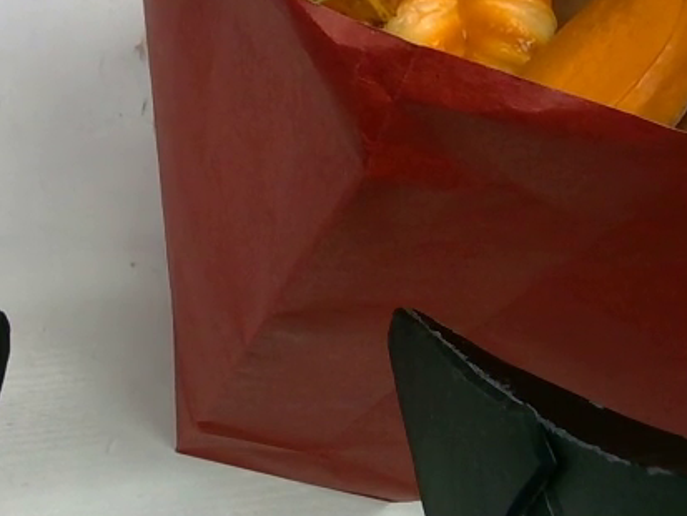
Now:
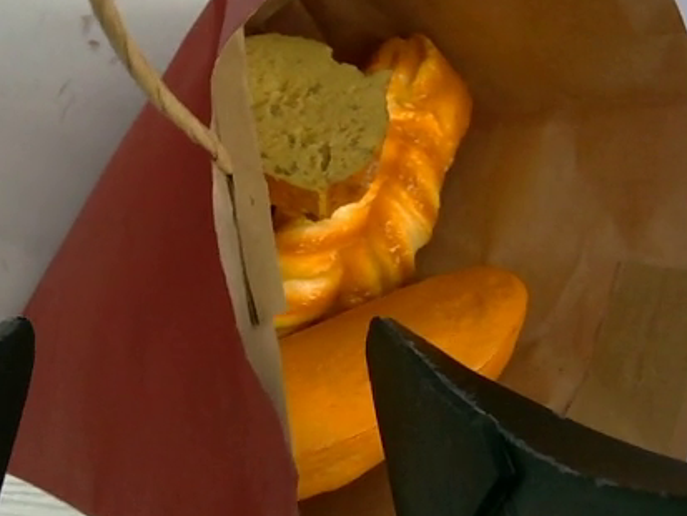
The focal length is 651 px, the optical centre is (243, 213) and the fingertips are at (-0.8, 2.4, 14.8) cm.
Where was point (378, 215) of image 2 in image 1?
[476, 21]
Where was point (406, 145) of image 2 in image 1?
out of view
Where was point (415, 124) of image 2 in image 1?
out of view
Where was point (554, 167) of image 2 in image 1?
out of view
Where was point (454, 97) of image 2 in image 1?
out of view
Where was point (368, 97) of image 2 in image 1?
out of view
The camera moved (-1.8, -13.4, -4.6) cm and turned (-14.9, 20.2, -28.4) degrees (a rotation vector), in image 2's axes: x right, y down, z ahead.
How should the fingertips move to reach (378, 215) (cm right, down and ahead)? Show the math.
In image 1: (476, 21)
Lens distortion: small
Corrected for the turn = (476, 21) rotated by (14.9, -20.2, 28.4) degrees = (359, -65)
Disparity in y = -65 - 215 = -280 px
Pixels from centre = -65 - 213 = -278 px
Depth = (focal length * move down - pixels from centre * move ahead) / disparity = (651 * (-13.4) - (-278) * (-4.6)) / (-280) = (-8723.4 - 1278.8) / (-280) = -10002.2 / (-280) = 35.7 cm
Right of the camera = (x - centre x) * depth / focal length = (378 - 243) * 35.7 / 651 = 7.4 cm
Down from the camera = (y - centre y) * depth / focal length = (215 - 213) * 35.7 / 651 = 0.1 cm
From the fingertips = (right, down, depth) - fingertips = (7.4, 0.1, 35.7) - (-0.8, 2.4, 14.8) = (8.2, -2.3, 20.9) cm
If I closed now, would that point be between the fingertips? no
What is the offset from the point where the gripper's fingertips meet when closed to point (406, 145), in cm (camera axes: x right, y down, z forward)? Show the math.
In image 1: out of view, so can't triangulate
Estimated depth ≈ 35.3 cm
Right of the camera = (x - centre x) * depth / focal length = (406 - 243) * 35.3 / 651 = 8.8 cm
Down from the camera = (y - centre y) * depth / focal length = (145 - 213) * 35.3 / 651 = -3.7 cm
From the fingertips = (right, down, depth) - fingertips = (8.8, -3.7, 35.3) - (-0.8, 2.4, 14.8) = (9.6, -6.1, 20.5) cm
If I closed now, would that point be between the fingertips? no
